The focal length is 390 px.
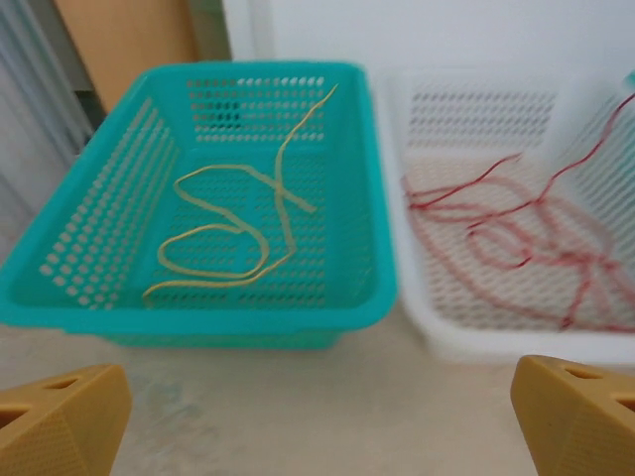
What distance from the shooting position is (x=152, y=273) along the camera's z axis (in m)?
0.38

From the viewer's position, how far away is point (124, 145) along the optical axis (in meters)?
0.39

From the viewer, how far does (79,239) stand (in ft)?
1.03

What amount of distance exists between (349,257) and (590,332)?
0.691 feet

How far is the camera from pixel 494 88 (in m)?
0.45

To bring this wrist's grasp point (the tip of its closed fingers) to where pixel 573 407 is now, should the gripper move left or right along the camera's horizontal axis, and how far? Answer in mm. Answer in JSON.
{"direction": "right", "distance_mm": 48}

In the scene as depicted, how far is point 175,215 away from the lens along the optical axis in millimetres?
429

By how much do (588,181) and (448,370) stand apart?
0.28m

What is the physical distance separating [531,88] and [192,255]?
16.64 inches

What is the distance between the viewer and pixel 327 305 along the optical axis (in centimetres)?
34.8

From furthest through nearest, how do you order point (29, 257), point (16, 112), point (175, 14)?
point (175, 14)
point (16, 112)
point (29, 257)

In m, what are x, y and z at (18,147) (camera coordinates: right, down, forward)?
(-0.380, -0.114, 0.492)

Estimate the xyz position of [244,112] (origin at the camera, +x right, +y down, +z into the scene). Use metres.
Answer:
(-0.087, -0.155, 0.487)

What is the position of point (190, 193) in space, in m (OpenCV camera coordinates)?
(-0.143, -0.049, 0.451)

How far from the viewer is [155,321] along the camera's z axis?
0.23m

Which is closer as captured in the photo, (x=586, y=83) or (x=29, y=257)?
(x=29, y=257)

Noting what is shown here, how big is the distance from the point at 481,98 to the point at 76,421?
19.32 inches

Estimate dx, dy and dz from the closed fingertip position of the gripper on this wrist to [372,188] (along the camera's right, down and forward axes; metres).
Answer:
(0.045, -0.070, 0.206)

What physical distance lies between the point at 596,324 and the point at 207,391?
0.33 meters

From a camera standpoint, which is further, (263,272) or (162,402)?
(263,272)

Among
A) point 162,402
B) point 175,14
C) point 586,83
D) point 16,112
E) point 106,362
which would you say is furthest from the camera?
point 175,14

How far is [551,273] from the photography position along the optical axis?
0.36m

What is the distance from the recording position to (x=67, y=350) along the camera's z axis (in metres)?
0.33

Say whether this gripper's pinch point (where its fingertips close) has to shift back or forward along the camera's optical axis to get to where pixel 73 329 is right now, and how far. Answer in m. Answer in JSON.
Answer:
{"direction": "forward", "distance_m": 0.134}

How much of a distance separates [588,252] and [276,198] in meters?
0.32

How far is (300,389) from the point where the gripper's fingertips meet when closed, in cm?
22.7

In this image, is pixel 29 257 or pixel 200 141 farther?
pixel 200 141
